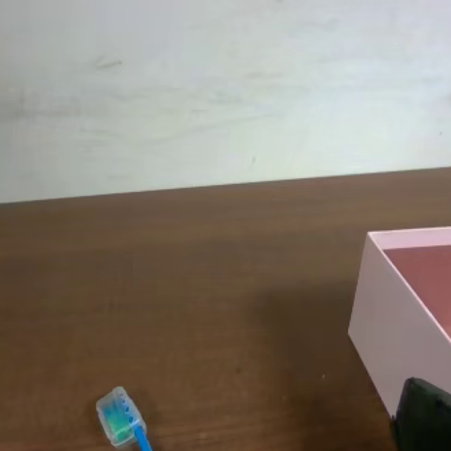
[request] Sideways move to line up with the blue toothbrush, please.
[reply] Maybe 1.5 in to the left.
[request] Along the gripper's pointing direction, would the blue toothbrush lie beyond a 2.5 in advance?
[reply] yes
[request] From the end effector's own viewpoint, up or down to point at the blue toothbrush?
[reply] Needs to go down.
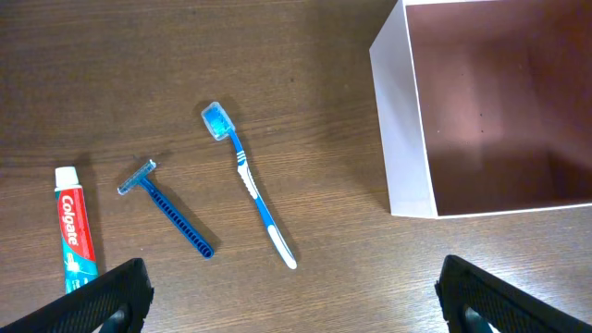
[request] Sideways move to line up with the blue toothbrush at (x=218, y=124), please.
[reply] Maybe 3.2 in to the left.
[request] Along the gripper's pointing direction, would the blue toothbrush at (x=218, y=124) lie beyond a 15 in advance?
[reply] no
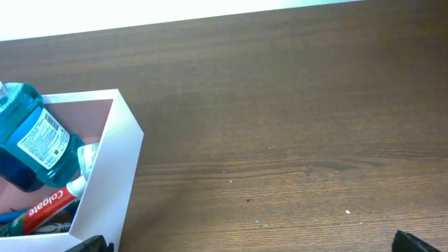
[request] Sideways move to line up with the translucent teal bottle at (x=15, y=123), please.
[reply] Maybe 9.9 in to the left.
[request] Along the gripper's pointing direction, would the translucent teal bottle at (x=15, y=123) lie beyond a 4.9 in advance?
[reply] yes
